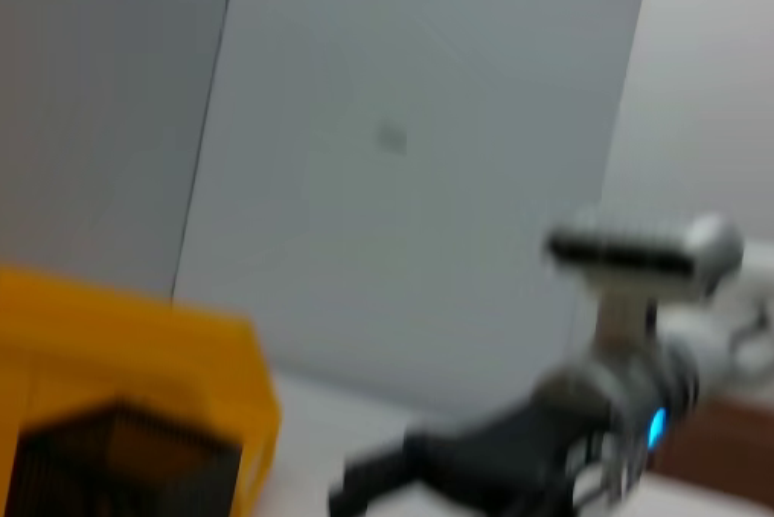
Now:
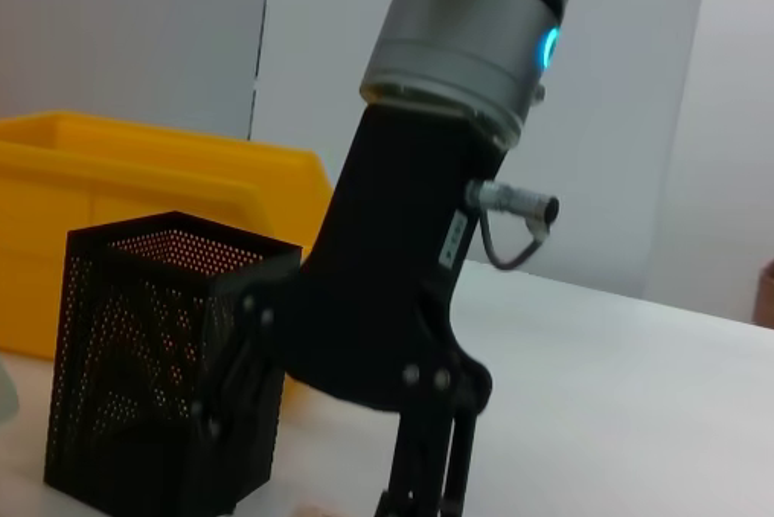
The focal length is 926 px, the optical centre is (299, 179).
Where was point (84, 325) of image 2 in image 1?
out of view
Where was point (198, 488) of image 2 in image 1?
out of view
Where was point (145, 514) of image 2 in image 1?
out of view
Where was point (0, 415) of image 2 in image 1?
out of view
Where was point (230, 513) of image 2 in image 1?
out of view
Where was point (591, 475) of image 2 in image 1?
out of view
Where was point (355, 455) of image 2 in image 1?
out of view
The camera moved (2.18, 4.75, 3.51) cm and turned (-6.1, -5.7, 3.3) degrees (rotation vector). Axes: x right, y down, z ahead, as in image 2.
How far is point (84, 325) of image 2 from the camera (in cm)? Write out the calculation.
Match in image 1: out of view, so can't triangulate
Depth by eye ≈ 37.3 cm
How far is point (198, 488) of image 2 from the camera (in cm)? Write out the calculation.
Match in image 1: out of view, so can't triangulate
Depth by eye ≈ 36.9 cm
